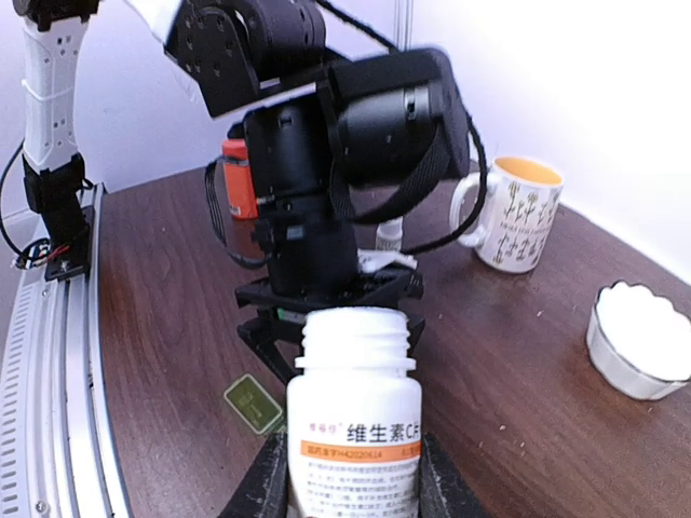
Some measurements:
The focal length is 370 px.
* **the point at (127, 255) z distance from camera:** 42.3 cm
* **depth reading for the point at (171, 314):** 34.2 cm
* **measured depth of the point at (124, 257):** 41.8 cm
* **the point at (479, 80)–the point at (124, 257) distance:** 71.9 cm
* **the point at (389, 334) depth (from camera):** 8.3 cm
